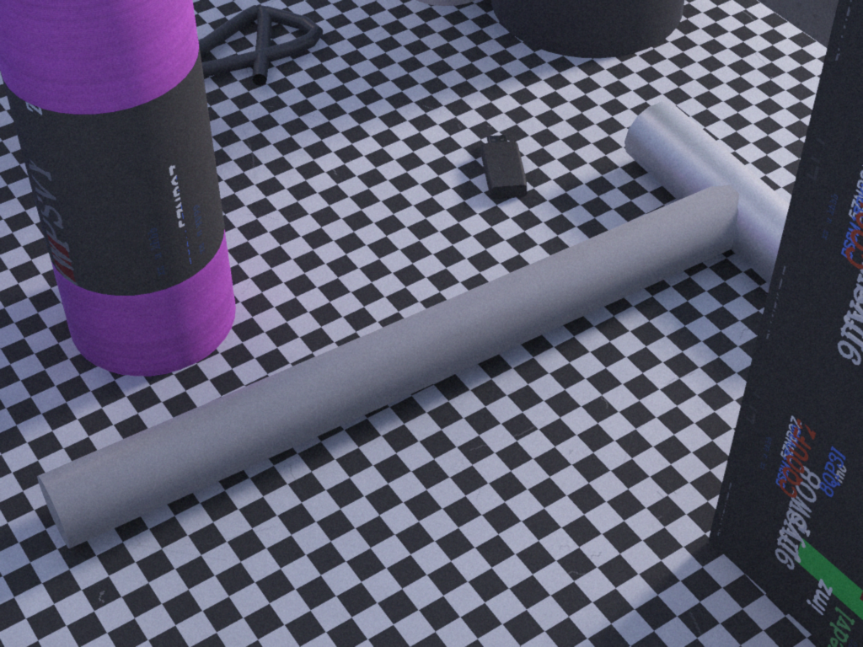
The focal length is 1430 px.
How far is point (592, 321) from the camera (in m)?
0.519
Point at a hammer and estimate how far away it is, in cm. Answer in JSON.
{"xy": [436, 335], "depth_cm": 48.1}
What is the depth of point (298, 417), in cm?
46.2
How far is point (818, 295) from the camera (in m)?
0.356
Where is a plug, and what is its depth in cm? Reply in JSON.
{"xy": [503, 168], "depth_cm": 56.8}
